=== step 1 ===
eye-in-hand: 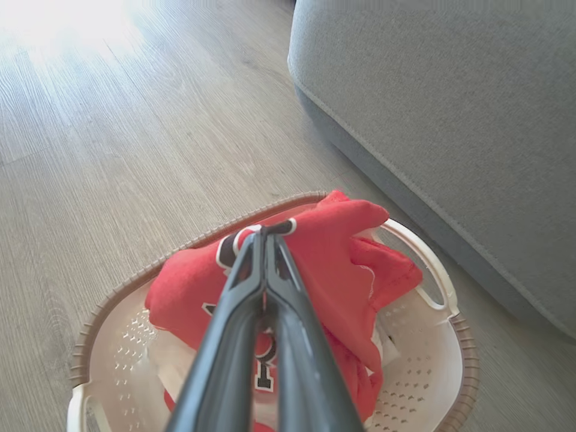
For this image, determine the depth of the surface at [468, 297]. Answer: 457 millimetres
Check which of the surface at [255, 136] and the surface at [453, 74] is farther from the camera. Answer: the surface at [255, 136]
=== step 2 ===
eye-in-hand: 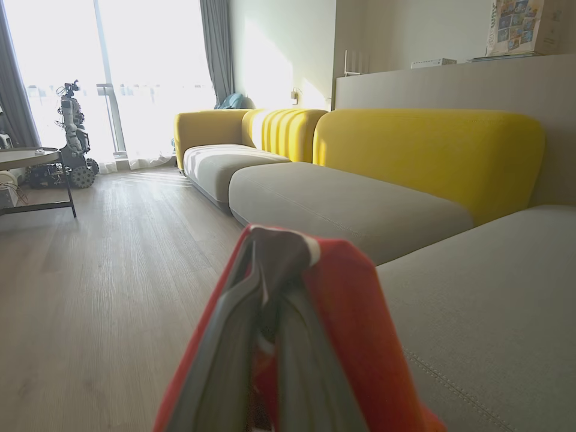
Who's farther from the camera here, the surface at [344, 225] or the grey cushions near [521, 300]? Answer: the surface at [344, 225]
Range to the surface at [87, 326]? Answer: 990 millimetres
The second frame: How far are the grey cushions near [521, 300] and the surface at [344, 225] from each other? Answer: 495 millimetres
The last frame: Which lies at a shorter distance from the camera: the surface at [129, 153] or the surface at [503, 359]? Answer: the surface at [503, 359]
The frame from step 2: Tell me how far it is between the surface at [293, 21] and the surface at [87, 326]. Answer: 2558 millimetres
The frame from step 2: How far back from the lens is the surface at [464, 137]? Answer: 1119 millimetres
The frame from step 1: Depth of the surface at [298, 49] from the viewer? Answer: 419 millimetres
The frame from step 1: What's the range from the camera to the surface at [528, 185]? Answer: 273 millimetres
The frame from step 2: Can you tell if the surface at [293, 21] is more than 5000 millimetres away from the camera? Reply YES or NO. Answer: NO
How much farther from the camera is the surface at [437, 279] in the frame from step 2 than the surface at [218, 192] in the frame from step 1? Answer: 145 millimetres
